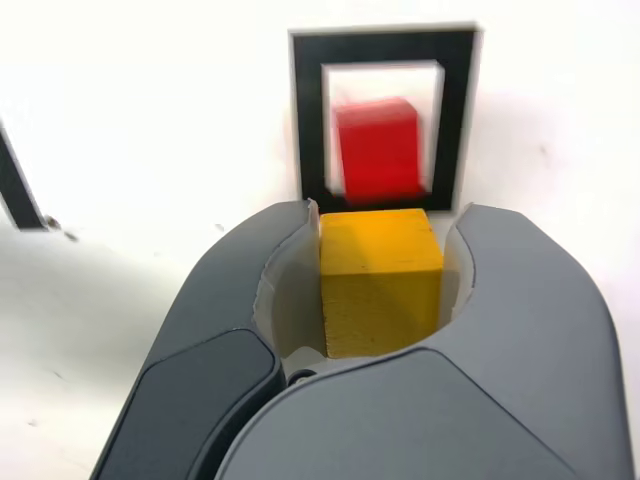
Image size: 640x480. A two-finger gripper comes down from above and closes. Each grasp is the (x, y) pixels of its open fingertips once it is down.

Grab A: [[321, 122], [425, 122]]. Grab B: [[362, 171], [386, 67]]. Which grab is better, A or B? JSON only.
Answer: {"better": "A", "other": "finger_hits_object"}

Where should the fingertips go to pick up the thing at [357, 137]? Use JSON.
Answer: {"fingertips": [[317, 154], [430, 139]]}

